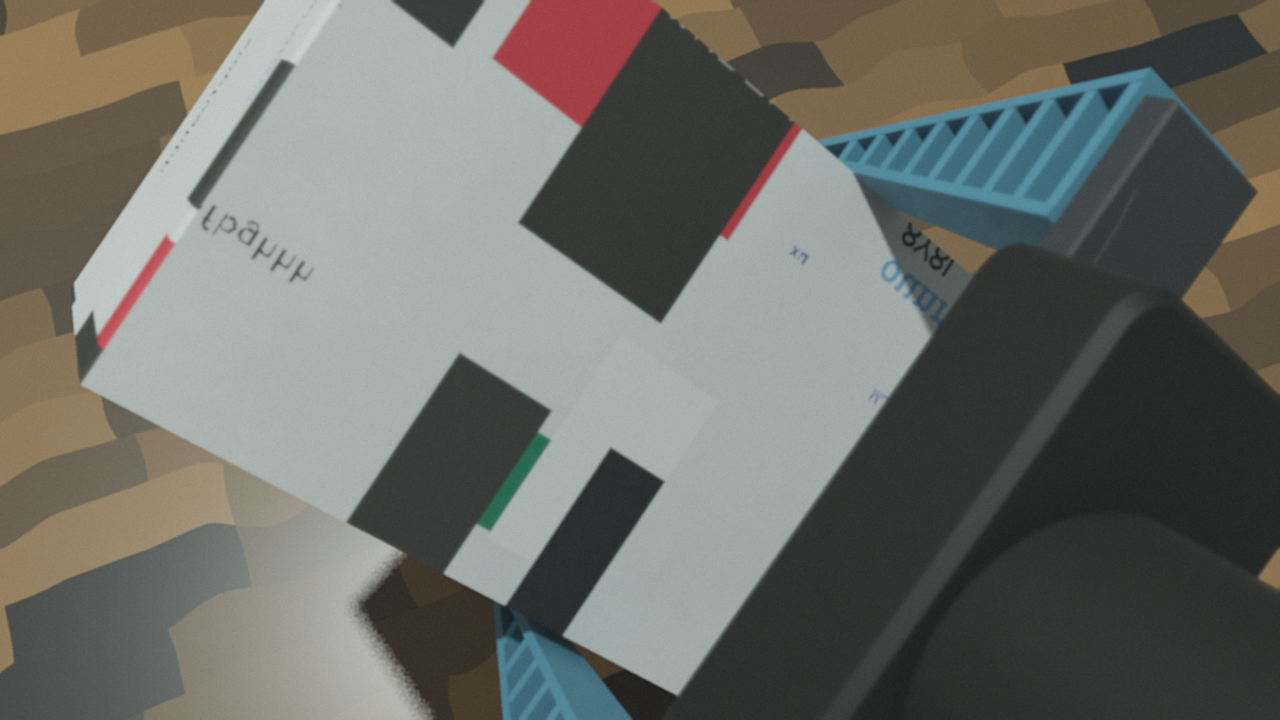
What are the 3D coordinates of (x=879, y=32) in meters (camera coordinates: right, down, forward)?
(0.077, -0.105, 0.416)

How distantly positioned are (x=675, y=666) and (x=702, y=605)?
0.46 inches

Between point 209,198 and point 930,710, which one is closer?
point 930,710

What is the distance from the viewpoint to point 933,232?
1.280 ft

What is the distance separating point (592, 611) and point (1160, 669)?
11.5 cm

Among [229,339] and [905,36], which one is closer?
[229,339]

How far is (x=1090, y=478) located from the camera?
0.135 metres

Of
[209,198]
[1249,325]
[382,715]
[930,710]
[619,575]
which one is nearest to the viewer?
[930,710]

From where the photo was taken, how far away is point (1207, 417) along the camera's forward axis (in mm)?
139

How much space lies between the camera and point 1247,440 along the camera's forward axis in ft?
0.466

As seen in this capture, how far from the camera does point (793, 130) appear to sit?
0.670 feet

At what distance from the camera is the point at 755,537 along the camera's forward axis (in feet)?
0.725

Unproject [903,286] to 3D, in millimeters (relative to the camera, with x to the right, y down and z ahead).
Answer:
(45, -13, 220)

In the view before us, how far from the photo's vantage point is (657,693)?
1.120 feet

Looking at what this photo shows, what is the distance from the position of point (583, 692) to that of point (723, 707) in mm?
59

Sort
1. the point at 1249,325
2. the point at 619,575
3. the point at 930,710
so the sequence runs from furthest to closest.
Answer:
the point at 1249,325 → the point at 619,575 → the point at 930,710

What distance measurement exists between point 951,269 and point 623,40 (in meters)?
0.073

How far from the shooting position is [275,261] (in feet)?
0.580

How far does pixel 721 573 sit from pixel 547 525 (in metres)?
0.034

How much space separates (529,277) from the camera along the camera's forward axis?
0.631 feet

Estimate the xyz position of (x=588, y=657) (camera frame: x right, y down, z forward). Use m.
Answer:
(-0.014, 0.079, 0.345)

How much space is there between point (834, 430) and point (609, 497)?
4.2 centimetres

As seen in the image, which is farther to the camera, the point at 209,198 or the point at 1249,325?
the point at 1249,325
